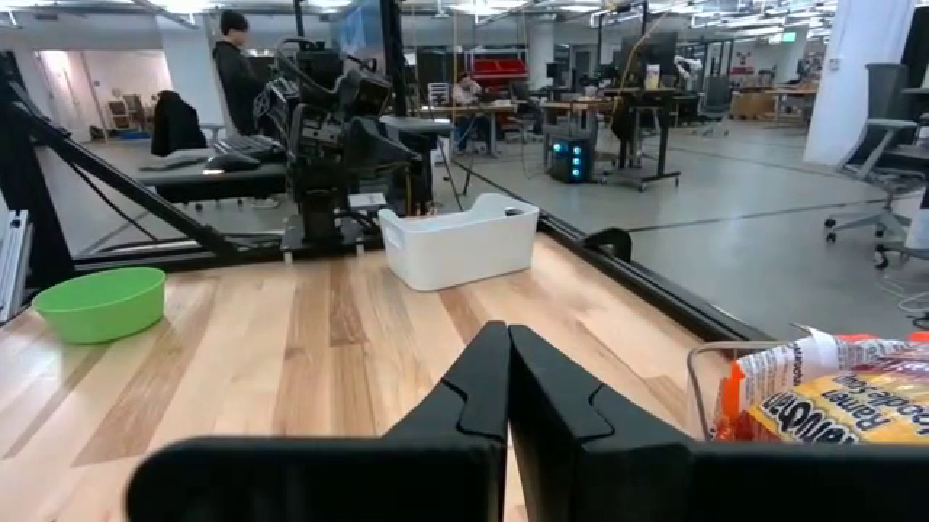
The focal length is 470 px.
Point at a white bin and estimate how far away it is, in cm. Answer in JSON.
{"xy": [453, 248], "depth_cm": 56.5}
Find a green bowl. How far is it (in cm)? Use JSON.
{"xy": [108, 290], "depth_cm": 55.6}
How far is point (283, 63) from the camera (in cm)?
58.6
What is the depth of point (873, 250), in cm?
304.6
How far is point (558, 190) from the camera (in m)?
4.784
